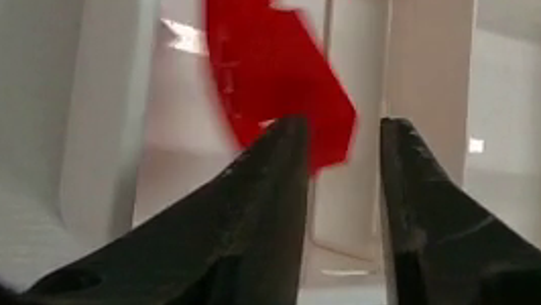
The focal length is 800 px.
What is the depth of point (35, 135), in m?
0.19
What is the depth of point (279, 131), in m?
0.13
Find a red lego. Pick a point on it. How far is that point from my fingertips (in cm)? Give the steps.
Where the fingertips would meet: at (354, 135), depth ≈ 14.9 cm
Red lego: at (263, 59), depth ≈ 16.7 cm
Forward = object depth - fingertip depth = 16.7 - 14.9 = 1.8 cm
Right of the fingertips ≈ -2.0 cm
Down from the fingertips ≈ -1.4 cm
Total distance = √(forward² + right² + down²) = √(1.8² + (-2.0)² + (-1.4)²) = 3.0 cm
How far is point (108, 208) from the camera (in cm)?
14.0
